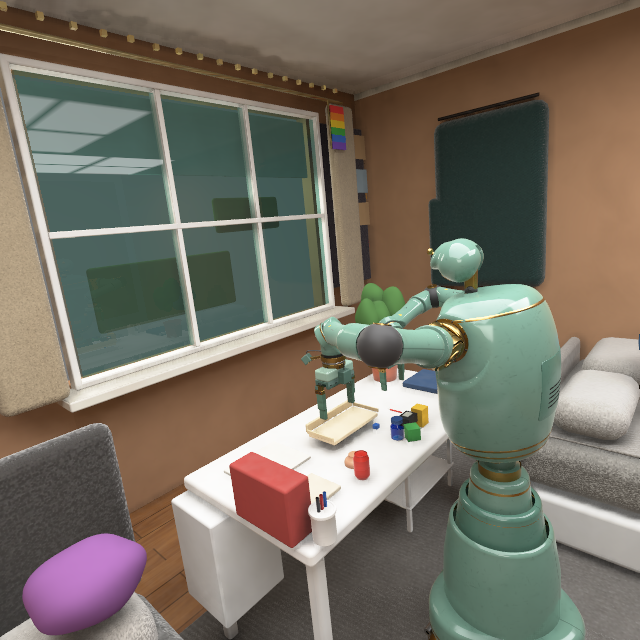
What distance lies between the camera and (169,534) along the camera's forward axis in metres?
2.27

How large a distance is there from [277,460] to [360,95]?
3.27m

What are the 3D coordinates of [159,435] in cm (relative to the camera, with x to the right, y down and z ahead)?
(-97.4, 70.1, 257.6)

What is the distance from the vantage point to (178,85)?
2491mm

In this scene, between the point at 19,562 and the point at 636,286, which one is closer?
the point at 19,562

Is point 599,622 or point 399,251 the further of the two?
point 399,251

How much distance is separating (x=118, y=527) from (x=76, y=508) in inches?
5.84

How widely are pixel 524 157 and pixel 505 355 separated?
2306 millimetres

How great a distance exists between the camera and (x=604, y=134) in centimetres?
260.3

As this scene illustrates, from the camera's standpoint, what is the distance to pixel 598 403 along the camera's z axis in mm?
1823

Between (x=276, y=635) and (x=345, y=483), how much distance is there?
77.3cm

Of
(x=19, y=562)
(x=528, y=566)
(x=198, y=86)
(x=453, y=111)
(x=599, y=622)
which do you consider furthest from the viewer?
(x=453, y=111)

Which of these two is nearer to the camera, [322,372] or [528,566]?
[322,372]

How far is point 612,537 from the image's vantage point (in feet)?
5.75

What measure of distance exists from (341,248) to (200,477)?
7.528ft

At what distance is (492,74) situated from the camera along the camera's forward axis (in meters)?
2.94

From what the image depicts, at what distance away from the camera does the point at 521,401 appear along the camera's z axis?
1.10 metres

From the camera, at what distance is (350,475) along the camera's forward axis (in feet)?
4.61

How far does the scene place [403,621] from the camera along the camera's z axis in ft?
5.36

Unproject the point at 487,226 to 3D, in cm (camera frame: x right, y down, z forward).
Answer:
(122.3, -68.3, 310.1)

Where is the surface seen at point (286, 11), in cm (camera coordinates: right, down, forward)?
(-17.0, -156.5, 215.3)

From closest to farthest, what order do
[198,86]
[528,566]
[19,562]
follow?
[19,562] → [528,566] → [198,86]

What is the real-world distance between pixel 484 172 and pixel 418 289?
1078mm
